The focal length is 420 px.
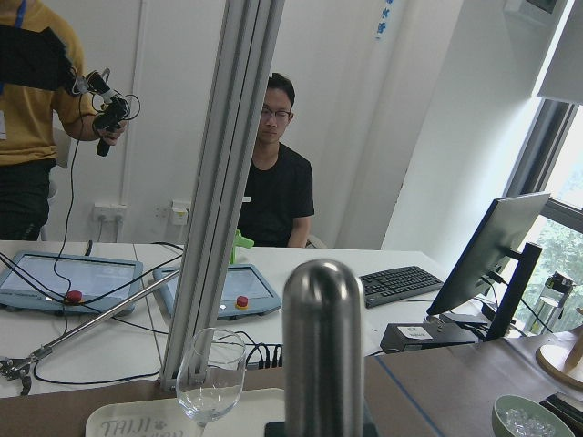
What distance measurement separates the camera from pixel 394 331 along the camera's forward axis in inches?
41.52

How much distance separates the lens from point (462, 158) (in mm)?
2533

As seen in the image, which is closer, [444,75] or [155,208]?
[444,75]

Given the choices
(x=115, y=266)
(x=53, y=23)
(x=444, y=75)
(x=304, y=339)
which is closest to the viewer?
(x=304, y=339)

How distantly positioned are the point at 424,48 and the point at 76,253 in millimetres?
1993

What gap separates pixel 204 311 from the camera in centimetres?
61.8

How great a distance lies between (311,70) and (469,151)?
108.2 centimetres

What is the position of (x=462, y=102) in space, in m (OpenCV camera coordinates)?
(0.943, -0.658, 2.346)

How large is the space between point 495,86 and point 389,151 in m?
0.693

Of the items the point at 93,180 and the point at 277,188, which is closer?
the point at 277,188

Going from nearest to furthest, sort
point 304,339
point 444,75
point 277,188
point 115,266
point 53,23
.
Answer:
point 304,339, point 115,266, point 53,23, point 277,188, point 444,75

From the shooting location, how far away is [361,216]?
2.658m

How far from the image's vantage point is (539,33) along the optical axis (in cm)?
239.7

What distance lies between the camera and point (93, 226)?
96.76 inches

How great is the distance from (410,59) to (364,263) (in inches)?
53.55

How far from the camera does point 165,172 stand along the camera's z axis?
2.514 metres

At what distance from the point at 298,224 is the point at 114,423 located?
4.267 ft

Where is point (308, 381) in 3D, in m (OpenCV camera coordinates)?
(0.004, 0.041, 0.108)

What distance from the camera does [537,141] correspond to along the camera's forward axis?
272.3 centimetres

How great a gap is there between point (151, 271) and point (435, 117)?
178.0 cm

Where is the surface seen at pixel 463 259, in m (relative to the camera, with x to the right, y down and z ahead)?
(0.386, 0.086, 0.955)

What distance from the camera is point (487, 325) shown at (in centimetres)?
129.0
